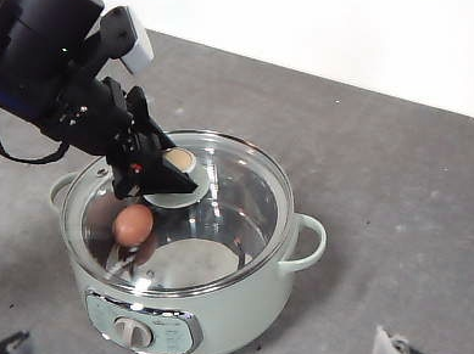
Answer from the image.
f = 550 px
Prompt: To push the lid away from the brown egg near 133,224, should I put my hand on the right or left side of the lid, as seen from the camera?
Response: left

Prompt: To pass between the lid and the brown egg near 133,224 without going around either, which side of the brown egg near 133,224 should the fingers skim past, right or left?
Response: right

